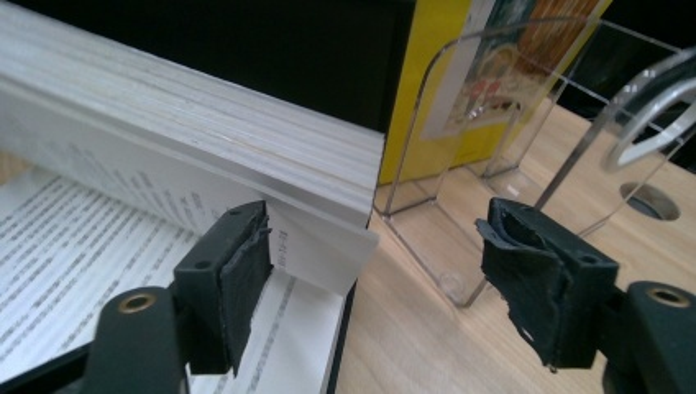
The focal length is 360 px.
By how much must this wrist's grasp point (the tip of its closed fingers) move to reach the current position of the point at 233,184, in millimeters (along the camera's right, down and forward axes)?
(-52, -11, 24)

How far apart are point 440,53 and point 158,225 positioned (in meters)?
0.190

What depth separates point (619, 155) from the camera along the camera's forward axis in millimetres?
148

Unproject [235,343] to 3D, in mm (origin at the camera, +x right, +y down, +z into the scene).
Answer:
(-23, 31, 75)

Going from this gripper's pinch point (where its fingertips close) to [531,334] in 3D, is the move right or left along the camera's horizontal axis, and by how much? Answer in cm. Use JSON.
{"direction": "right", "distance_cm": 3.3}

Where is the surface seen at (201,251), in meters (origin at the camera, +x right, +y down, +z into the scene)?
(-0.030, 0.011, 0.073)

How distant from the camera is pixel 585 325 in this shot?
71 mm

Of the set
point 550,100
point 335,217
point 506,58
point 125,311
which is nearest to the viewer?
point 125,311

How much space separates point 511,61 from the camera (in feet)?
0.719

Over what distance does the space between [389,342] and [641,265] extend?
0.194 meters

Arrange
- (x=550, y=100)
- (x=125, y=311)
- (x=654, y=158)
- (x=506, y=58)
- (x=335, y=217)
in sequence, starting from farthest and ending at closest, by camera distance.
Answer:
(x=550, y=100) → (x=506, y=58) → (x=654, y=158) → (x=335, y=217) → (x=125, y=311)

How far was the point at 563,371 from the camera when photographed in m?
0.187

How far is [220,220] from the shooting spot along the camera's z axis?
8.8 cm

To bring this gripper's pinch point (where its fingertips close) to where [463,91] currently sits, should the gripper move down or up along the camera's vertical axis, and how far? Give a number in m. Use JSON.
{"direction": "up", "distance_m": 0.068}

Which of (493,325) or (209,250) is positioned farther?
(493,325)

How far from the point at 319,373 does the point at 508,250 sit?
0.123 m

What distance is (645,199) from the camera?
11.93 inches

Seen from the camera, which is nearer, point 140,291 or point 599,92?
point 140,291

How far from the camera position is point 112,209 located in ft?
0.737

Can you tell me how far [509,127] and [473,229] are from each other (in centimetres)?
8.6

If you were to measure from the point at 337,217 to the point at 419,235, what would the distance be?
0.125 meters

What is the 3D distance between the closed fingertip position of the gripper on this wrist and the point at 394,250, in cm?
12.4

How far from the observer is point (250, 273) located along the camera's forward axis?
8.4cm

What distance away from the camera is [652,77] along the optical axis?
0.124 meters

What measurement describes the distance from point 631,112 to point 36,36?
253mm

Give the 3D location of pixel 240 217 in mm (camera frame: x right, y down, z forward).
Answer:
(-27, 5, 90)
